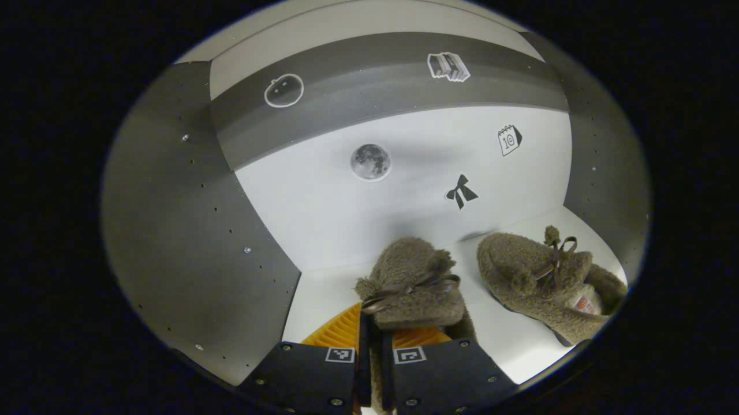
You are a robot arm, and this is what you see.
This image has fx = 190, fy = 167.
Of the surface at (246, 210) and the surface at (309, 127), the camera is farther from the surface at (246, 210).
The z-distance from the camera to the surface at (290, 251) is 237 millimetres.
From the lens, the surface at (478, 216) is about 209 millimetres away.
